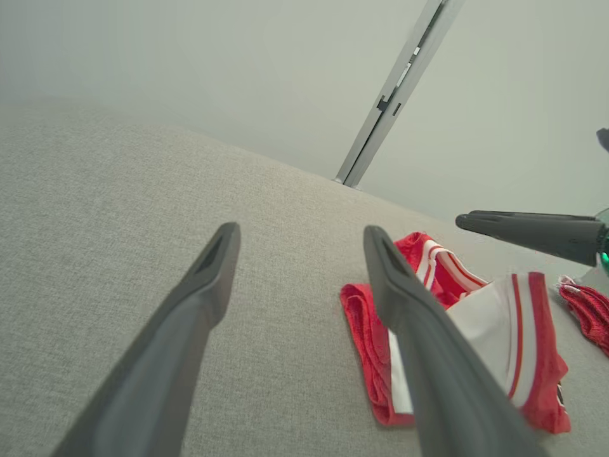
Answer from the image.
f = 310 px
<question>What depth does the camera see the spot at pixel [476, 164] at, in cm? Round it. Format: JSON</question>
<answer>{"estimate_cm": 93}</answer>
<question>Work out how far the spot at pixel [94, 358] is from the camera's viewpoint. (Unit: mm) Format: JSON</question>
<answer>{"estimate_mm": 184}</answer>
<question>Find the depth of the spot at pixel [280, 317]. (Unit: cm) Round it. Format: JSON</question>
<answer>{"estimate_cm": 26}</answer>
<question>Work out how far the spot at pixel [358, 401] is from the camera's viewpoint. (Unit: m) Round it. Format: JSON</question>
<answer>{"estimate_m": 0.24}</answer>
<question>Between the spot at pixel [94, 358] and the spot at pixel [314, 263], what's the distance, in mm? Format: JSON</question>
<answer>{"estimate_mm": 206}</answer>
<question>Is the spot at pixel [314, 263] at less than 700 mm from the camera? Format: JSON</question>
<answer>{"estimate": true}</answer>
